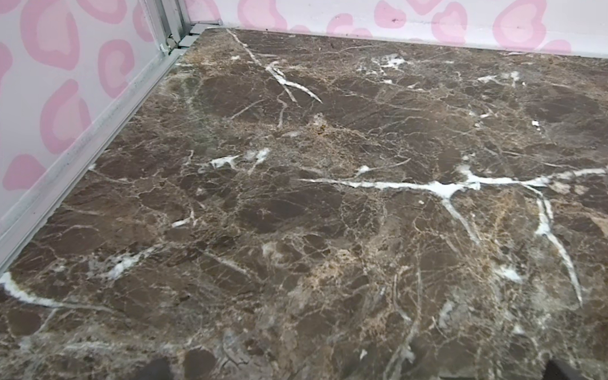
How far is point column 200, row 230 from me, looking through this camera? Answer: Approx. 25.5 centimetres
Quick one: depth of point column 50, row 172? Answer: Approx. 36.7 centimetres
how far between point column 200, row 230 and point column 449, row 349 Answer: Approx. 16.0 centimetres
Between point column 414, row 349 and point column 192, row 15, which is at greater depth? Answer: Point column 192, row 15
